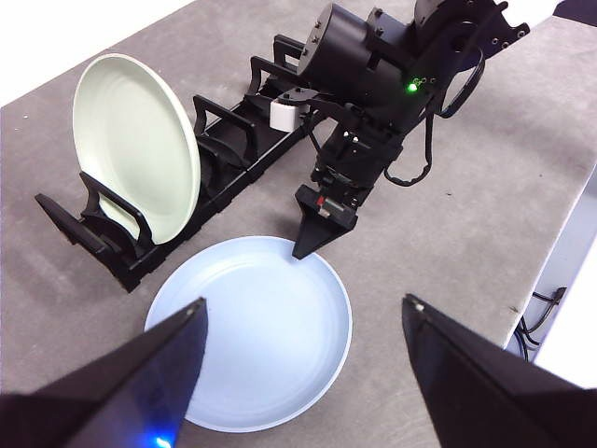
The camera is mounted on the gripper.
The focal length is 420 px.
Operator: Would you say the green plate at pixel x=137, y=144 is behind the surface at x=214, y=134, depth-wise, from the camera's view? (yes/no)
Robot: No.
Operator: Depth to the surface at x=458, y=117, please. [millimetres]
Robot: 617 mm.
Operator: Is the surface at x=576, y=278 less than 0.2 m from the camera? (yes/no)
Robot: No.
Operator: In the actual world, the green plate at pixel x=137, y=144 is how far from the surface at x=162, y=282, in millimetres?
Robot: 154 mm.
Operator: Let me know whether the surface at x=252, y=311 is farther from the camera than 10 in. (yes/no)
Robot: Yes.
